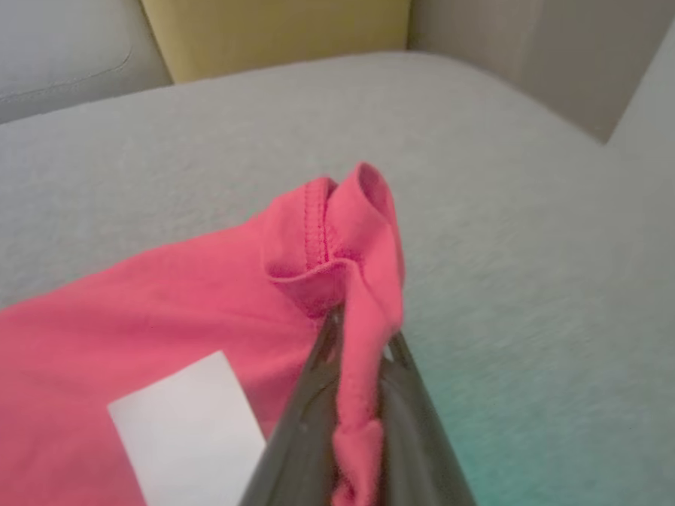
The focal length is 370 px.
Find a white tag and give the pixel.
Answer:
[188, 428]

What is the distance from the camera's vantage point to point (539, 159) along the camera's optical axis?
24.8cm

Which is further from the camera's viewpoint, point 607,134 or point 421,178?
point 607,134

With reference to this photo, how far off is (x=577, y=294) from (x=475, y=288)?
1.98 inches

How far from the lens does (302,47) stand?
0.464 m

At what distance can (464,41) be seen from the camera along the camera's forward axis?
44.8 centimetres

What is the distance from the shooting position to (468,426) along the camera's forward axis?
5.14 inches

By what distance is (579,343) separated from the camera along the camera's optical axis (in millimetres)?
153

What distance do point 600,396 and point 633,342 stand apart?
0.116 ft

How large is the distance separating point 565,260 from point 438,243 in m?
0.066

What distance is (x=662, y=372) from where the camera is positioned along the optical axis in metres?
0.144

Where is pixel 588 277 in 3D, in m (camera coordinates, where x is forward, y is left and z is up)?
(0.177, -0.125, -0.012)

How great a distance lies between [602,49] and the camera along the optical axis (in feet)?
1.388

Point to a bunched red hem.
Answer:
(355,233)

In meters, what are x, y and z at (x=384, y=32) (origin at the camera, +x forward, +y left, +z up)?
(0.497, -0.061, 0.284)

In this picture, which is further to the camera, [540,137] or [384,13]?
[384,13]

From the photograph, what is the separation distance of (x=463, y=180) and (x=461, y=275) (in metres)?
0.078

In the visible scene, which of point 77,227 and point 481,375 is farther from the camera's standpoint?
point 77,227

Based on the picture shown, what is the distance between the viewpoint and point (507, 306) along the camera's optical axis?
0.542ft
